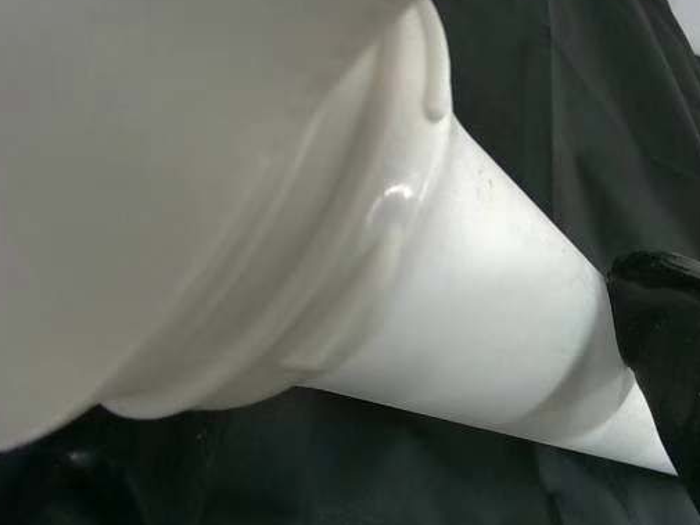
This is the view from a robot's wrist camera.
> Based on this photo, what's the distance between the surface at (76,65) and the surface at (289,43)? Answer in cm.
about 2.8 cm
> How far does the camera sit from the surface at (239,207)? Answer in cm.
about 7.2 cm
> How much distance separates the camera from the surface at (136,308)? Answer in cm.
about 7.5 cm
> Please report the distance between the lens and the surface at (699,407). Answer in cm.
about 6.4 cm
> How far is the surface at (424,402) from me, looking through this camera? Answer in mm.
about 81 mm
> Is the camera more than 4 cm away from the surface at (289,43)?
yes
